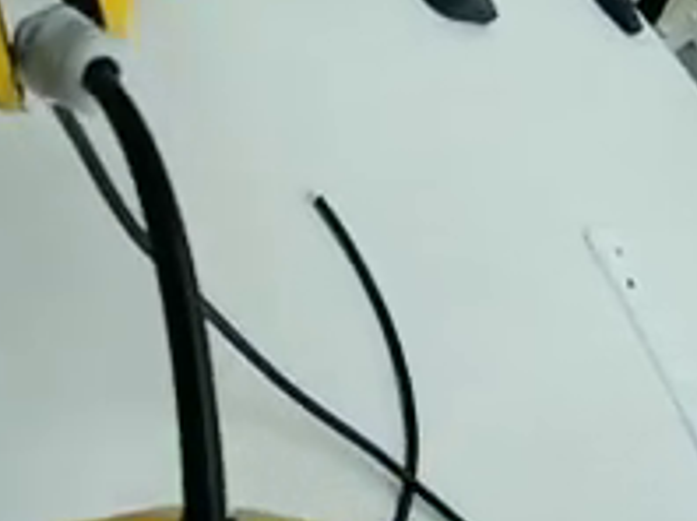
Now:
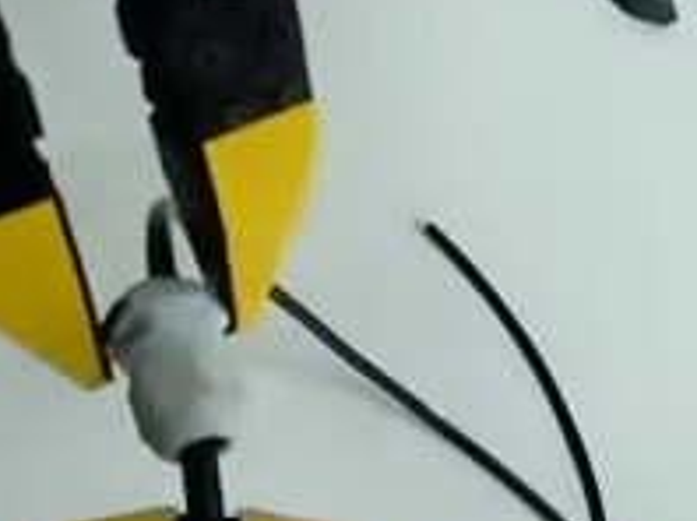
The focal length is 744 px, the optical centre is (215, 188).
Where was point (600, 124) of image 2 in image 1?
[418, 117]
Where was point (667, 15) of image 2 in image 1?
[486, 15]
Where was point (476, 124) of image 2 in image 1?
[294, 126]
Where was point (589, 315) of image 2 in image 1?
[412, 280]
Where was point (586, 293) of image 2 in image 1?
[407, 262]
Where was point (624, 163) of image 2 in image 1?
[443, 149]
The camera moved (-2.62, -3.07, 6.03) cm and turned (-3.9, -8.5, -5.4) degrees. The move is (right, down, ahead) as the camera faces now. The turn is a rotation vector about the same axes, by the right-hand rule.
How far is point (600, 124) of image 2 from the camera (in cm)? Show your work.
Match in image 1: (418, 117)
Lens distortion: too large to triangulate
Estimated depth ~ 49.6 cm
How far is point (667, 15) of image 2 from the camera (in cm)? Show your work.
Match in image 1: (486, 15)
Lens distortion: too large to triangulate
Estimated depth ~ 62.0 cm
